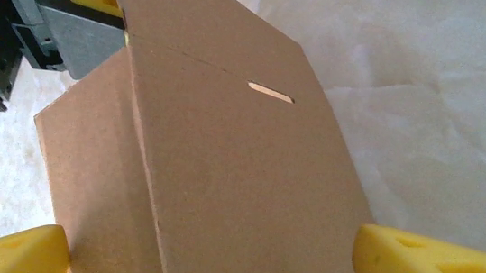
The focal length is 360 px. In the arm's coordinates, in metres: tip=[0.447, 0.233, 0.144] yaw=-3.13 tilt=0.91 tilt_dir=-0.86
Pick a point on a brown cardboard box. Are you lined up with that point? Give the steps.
Brown cardboard box: pixel (210, 202)
Where the gripper would land, going straight down: (211, 243)
Error right in the picture ~ 0.001 m
Error up in the picture ~ 0.011 m
Picture right, in the arm's axes = (cos(yaw), sin(yaw)) = (cos(-3.13), sin(-3.13)) = (-1.000, -0.012)
Picture up, in the arm's axes = (-sin(yaw), cos(yaw)) = (0.012, -1.000)
Move = error right * picture right + error up * picture up = 0.001 * (-1.000, -0.012) + 0.011 * (0.012, -1.000) = (-0.001, -0.011) m
New position = tip + move = (0.447, 0.233) + (-0.001, -0.011) = (0.446, 0.222) m
Length of the move = sqrt((-0.001)**2 + (-0.011)**2) = 0.011 m
Lined up (within 0.02 m)? 0.011 < 0.02, so yes
